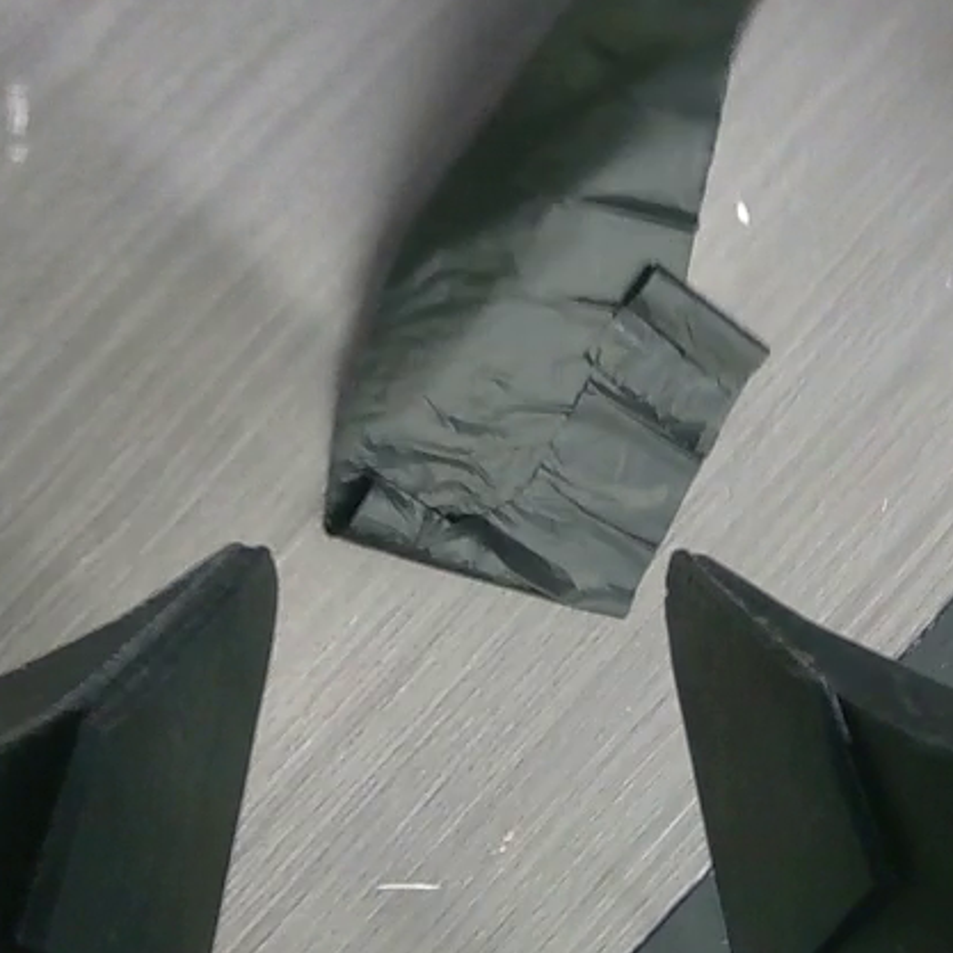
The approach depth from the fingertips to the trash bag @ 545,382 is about 5.6 inches.
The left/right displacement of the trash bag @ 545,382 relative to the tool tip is 1.0 inches to the right.
